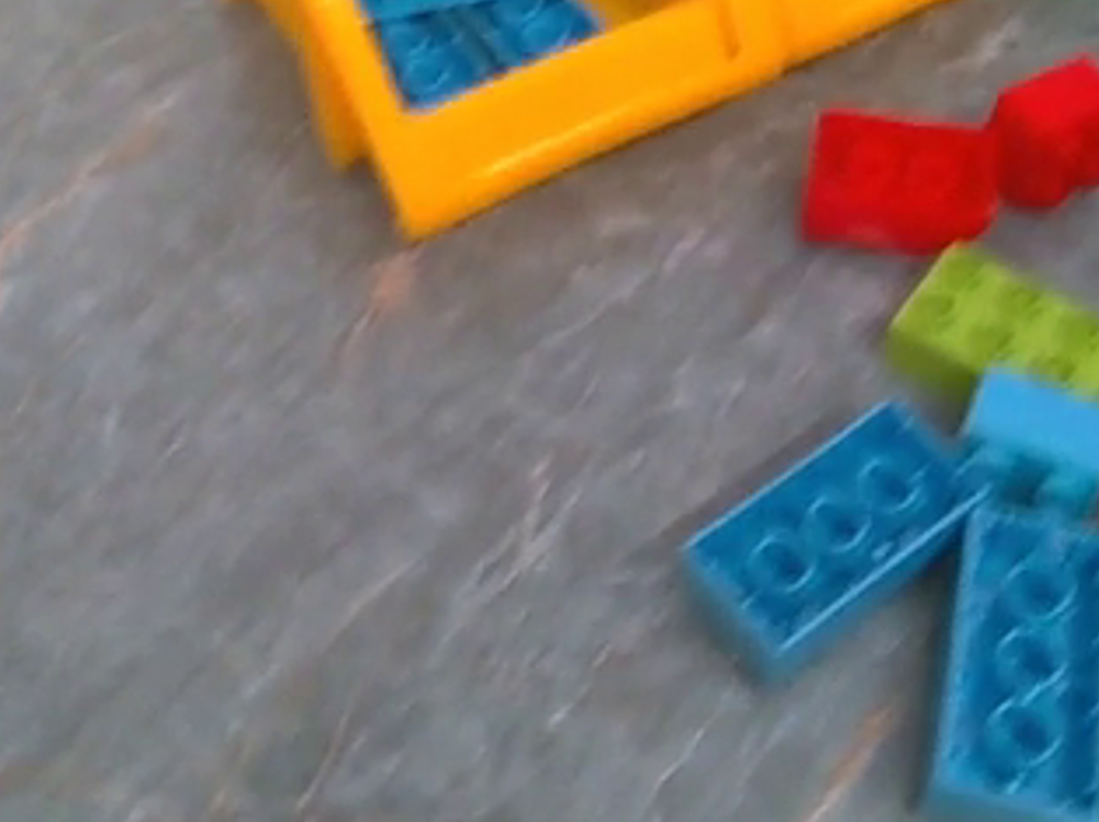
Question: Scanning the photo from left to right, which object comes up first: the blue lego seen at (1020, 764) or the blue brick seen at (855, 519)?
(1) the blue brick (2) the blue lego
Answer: 1

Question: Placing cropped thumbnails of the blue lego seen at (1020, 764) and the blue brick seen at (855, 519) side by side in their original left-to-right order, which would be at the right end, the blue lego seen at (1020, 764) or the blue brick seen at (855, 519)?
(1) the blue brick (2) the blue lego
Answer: 2

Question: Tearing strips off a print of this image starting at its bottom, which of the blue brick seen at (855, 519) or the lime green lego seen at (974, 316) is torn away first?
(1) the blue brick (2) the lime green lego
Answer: 1

